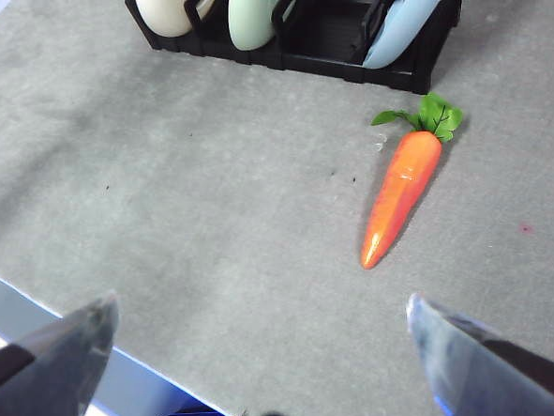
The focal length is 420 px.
Q1. how far left or right do the fingers have to go to be in line with the carrot @ (416, 155)
Use cm. Answer in a sentence.
A1. The sideways correction needed to align the end effector with the carrot @ (416, 155) is 13.8 cm to the right.

